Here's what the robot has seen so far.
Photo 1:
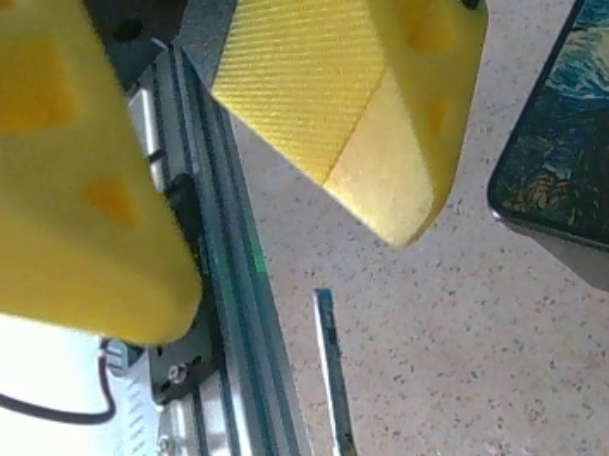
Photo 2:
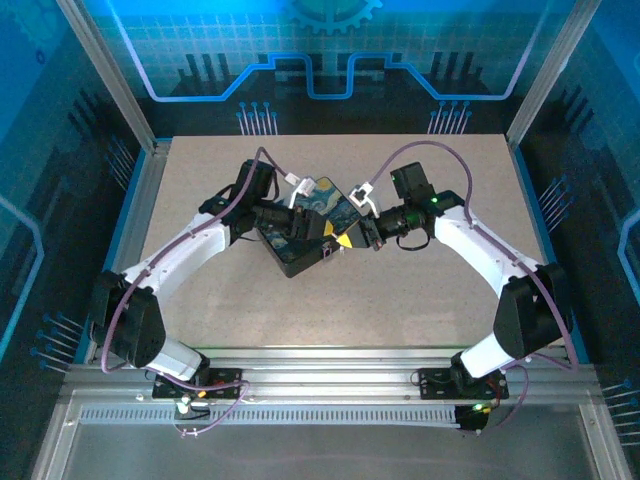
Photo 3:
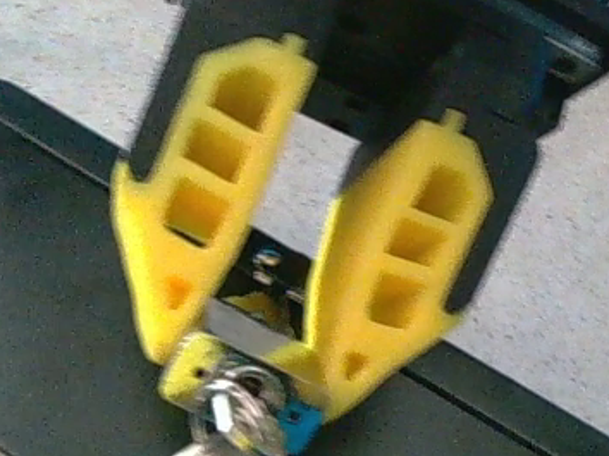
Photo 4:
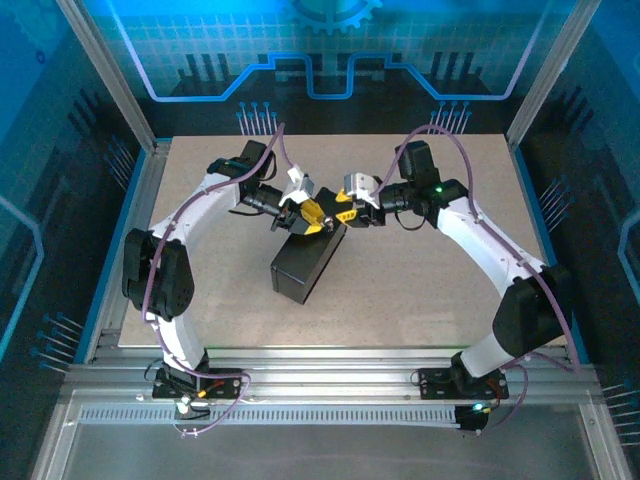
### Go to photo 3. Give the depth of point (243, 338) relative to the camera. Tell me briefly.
Somewhere near 13.8 centimetres.

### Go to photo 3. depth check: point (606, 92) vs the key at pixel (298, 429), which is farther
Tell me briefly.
Farther: point (606, 92)

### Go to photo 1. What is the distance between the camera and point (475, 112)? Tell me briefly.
The camera is 39.2 centimetres from point (475, 112).

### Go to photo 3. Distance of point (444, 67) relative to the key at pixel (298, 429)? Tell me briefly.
About 7.8 centimetres apart.

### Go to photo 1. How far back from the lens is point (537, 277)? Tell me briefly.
Roughly 32.1 centimetres.

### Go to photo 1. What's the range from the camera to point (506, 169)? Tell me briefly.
Maybe 25.1 centimetres.

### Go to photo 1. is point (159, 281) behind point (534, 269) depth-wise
No

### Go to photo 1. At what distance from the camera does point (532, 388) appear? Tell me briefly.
It's 30.1 centimetres away.

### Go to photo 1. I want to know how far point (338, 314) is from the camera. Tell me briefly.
Roughly 40.9 centimetres from the viewpoint.

